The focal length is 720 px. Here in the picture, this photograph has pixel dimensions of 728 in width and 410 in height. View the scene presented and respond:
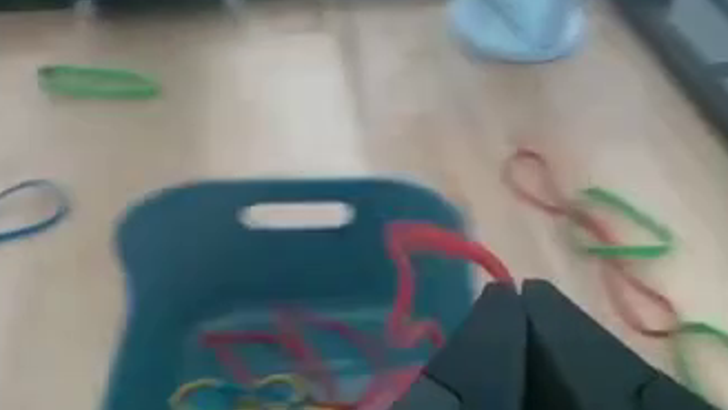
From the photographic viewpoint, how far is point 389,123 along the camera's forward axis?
0.479 m

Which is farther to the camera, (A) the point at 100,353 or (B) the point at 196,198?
(A) the point at 100,353

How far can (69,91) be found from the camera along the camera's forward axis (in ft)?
1.632

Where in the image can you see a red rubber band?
(442, 238)

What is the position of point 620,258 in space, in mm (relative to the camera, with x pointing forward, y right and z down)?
(393, 145, 30)

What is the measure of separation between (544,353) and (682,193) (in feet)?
1.286

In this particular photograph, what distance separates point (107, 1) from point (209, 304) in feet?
1.044

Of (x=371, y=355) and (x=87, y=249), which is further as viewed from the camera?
(x=87, y=249)

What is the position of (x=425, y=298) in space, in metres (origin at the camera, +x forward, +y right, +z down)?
(0.338, 0.030, 0.044)

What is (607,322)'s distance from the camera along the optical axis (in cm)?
36.1

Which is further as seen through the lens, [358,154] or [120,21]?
[120,21]

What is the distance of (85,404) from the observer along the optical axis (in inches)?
13.08

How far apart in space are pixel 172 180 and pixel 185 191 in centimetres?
12.8

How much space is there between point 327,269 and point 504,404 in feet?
0.920

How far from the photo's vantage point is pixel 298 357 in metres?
0.342

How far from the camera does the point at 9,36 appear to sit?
1.789 ft

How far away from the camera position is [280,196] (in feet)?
1.058

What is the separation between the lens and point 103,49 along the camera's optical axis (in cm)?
53.5
